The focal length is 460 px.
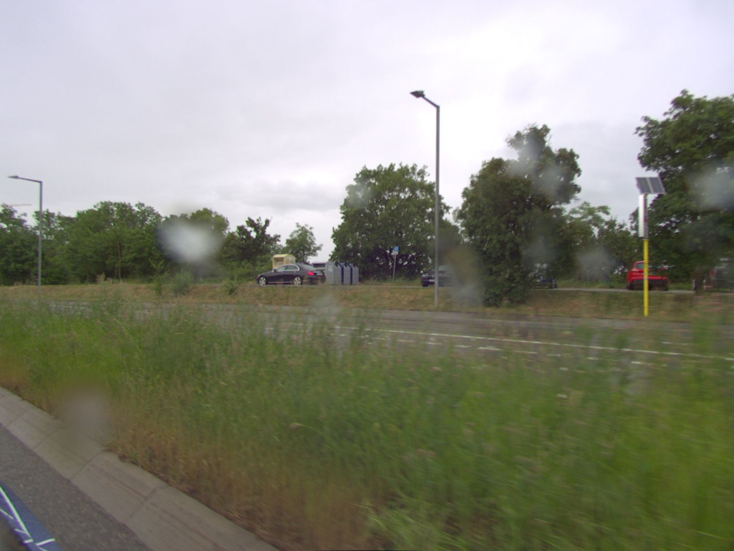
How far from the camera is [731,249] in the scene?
43.7ft

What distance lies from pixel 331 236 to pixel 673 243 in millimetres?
32301

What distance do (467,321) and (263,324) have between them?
2.72 metres

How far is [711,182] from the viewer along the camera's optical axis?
13424 mm

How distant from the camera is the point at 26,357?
6.91 metres

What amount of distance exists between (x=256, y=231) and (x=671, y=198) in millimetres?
28560

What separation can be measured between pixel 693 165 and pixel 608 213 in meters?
17.7

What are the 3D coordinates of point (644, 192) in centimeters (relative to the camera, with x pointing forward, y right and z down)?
(1597, 974, -284)

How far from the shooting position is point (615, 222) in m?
28.6

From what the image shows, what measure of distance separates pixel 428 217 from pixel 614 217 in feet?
52.8

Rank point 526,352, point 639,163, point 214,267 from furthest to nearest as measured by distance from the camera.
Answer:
point 214,267 > point 639,163 > point 526,352

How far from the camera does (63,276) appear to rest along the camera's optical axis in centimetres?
5235

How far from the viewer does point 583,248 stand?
16.3 m

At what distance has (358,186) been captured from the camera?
40.3 metres

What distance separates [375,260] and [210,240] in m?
14.7

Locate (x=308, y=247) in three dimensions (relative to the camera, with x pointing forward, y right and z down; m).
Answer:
(41.34, -5.19, -2.44)

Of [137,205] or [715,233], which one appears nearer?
[715,233]

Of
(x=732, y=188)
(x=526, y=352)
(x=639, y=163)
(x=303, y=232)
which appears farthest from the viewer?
(x=303, y=232)

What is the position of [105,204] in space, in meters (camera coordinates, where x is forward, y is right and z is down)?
(71.88, -40.88, -10.78)

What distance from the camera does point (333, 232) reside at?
3951 centimetres

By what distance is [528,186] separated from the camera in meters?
16.1

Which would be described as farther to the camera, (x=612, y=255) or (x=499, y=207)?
(x=612, y=255)

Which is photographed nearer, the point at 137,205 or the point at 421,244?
the point at 421,244
